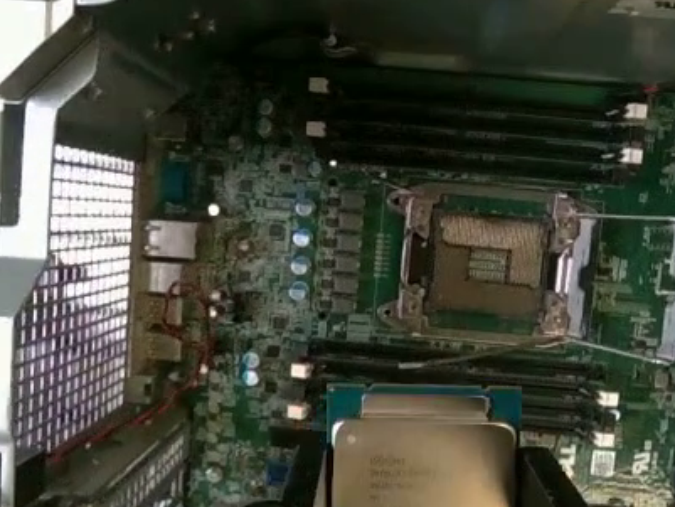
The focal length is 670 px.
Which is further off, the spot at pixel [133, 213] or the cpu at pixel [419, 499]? the spot at pixel [133, 213]
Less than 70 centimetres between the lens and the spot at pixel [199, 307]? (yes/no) yes
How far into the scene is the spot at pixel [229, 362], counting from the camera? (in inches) around 13.6 inches
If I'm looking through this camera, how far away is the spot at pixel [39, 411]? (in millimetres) around 221 millimetres
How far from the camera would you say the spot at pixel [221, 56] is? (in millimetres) around 329 millimetres
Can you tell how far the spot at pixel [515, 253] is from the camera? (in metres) around 0.323 metres
